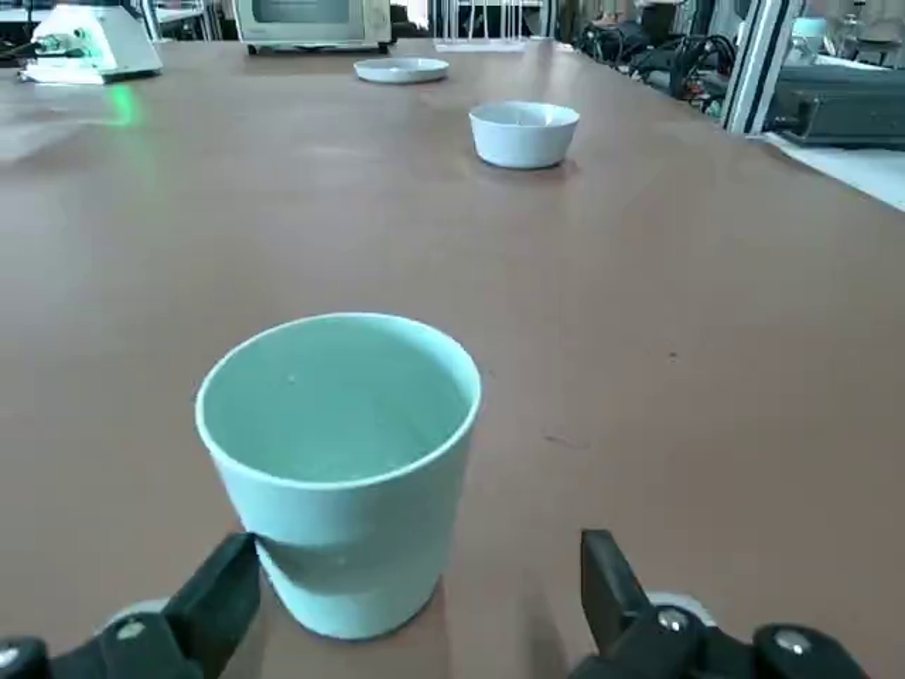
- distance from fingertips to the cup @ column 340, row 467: 5.5cm
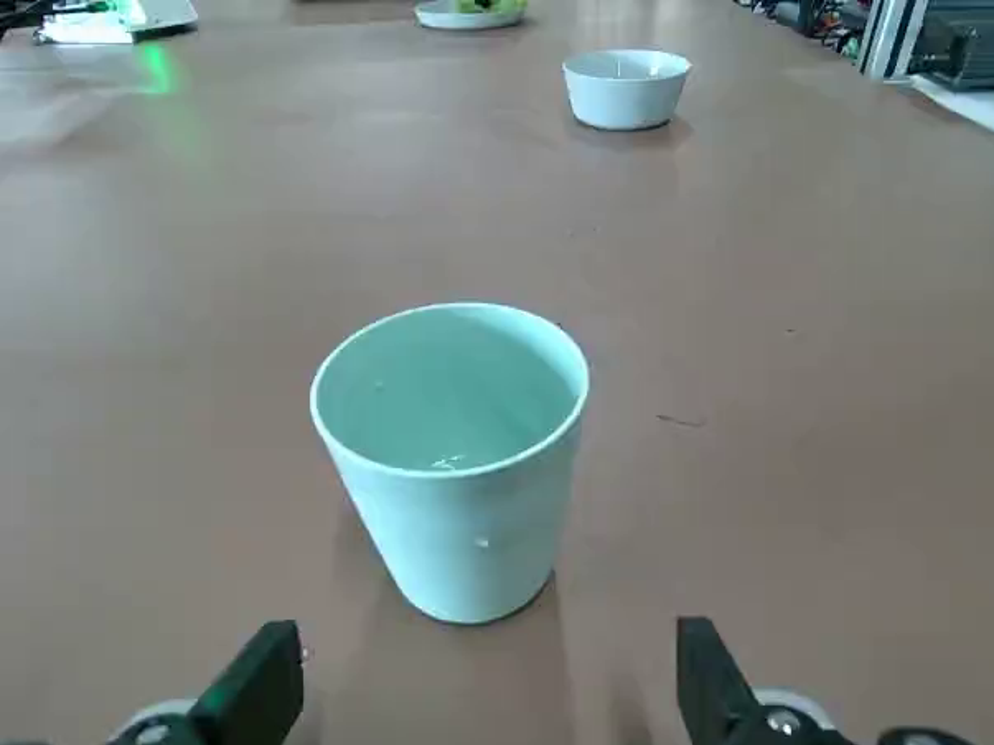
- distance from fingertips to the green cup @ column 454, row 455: 9.4cm
